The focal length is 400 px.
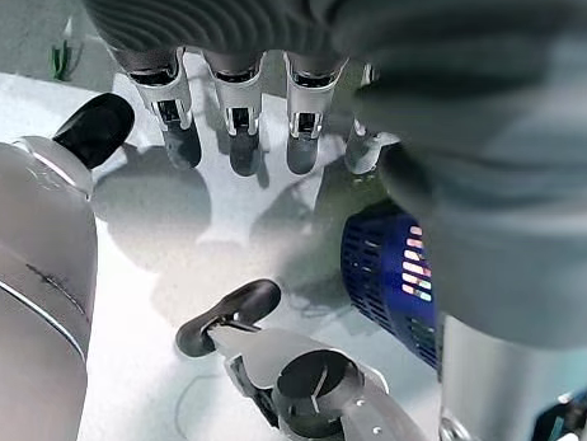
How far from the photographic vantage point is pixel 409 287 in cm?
56.1

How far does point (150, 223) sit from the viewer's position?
660 mm

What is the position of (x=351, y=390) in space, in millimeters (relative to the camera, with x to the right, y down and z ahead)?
(48, 140, 318)

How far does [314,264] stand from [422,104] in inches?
29.40

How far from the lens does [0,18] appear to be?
0.570m

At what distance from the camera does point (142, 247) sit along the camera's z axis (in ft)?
2.161

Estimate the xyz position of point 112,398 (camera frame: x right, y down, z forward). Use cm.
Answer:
(-31.2, 30.8, 65.9)

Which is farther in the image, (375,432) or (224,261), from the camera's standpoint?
(224,261)

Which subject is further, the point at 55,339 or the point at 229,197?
the point at 229,197

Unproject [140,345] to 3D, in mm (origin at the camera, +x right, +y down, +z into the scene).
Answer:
(-265, 217, 671)

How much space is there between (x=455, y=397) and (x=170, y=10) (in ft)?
0.331

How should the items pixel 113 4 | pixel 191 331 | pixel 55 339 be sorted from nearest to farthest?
pixel 113 4 → pixel 55 339 → pixel 191 331

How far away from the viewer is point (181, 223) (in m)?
0.679

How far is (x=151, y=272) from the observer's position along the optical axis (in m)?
0.668

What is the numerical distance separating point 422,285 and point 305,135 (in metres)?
0.411

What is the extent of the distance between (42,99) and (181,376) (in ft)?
1.650

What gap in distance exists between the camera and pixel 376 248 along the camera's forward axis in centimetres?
63.1

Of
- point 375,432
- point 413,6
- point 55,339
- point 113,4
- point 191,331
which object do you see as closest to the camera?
point 413,6

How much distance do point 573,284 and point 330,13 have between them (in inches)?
2.18

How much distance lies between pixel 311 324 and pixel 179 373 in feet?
0.910

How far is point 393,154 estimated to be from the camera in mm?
71

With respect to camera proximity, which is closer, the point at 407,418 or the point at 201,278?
the point at 407,418

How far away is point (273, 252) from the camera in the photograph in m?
0.754
